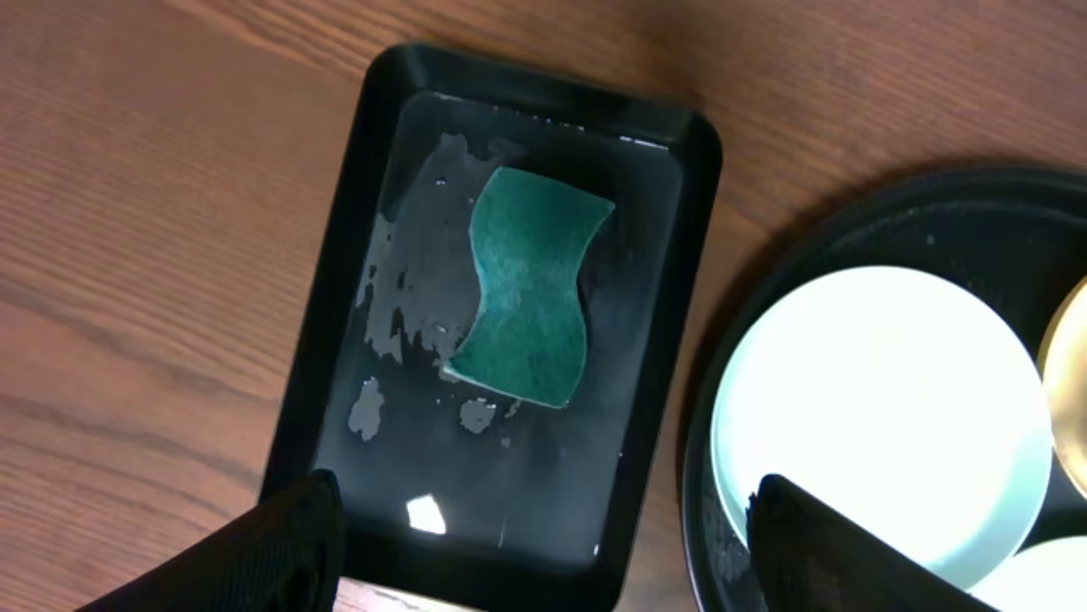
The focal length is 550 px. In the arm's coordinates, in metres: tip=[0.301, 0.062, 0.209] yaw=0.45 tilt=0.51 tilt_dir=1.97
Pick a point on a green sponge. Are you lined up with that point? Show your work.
Green sponge: pixel (537, 218)
Going straight down, the gripper lands at: (534, 392)
Gap right in the image: about 0.000 m
Gap up in the image: about 0.090 m
Image right, in the arm's axes = (cos(yaw), sin(yaw)) = (cos(0.45), sin(0.45)) = (0.900, 0.435)
Image up, in the arm's axes = (-sin(yaw), cos(yaw)) = (-0.435, 0.900)
Move = gap right * image right + gap up * image up = 0.000 * (0.900, 0.435) + 0.090 * (-0.435, 0.900) = (-0.039, 0.081) m
New position = tip + move = (0.301, 0.062) + (-0.039, 0.081) = (0.262, 0.143) m
Length of the move = sqrt((-0.039)^2 + 0.081^2) = 0.090 m
Lined up (within 0.02 m)? 0.090 >= 0.02, so no
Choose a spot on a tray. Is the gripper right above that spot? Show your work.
Tray: pixel (982, 226)
Going straight down, the gripper lands at: (534, 392)
Gap right in the image: about 0.259 m
Gap up in the image: about 0.094 m
Image right, in the arm's axes = (cos(yaw), sin(yaw)) = (cos(0.45), sin(0.45)) = (0.900, 0.435)
Image up, in the arm's axes = (-sin(yaw), cos(yaw)) = (-0.435, 0.900)
Move = gap right * image right + gap up * image up = 0.259 * (0.900, 0.435) + 0.094 * (-0.435, 0.900) = (0.192, 0.197) m
New position = tip + move = (0.301, 0.062) + (0.192, 0.197) = (0.493, 0.259) m
Length of the move = sqrt(0.192^2 + 0.197^2) = 0.275 m
Lined up (within 0.02 m)? 0.275 >= 0.02, so no
